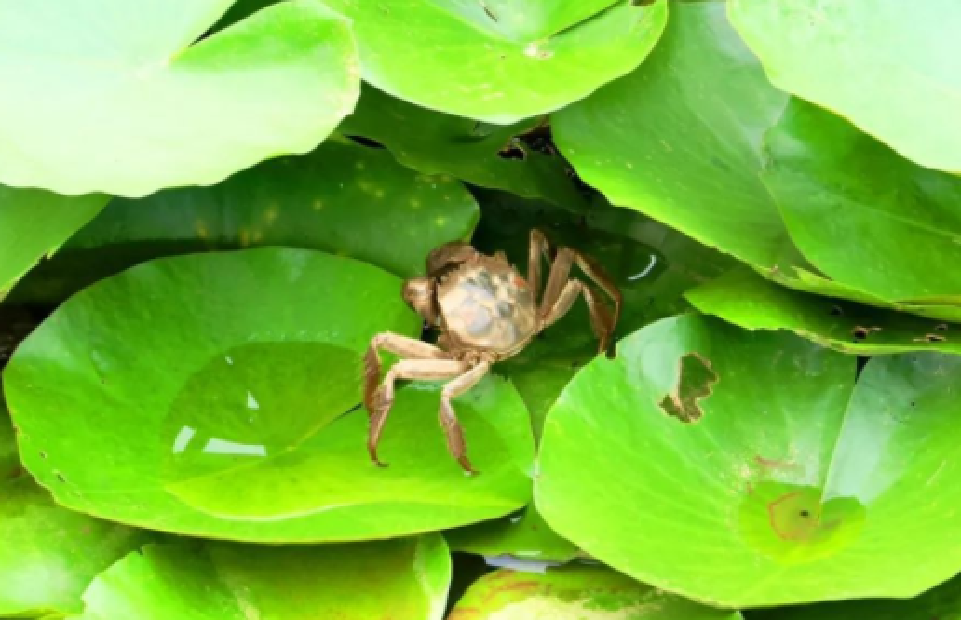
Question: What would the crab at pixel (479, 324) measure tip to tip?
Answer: about 9.7 cm

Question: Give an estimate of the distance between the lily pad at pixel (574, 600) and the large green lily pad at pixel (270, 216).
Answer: about 18.6 cm

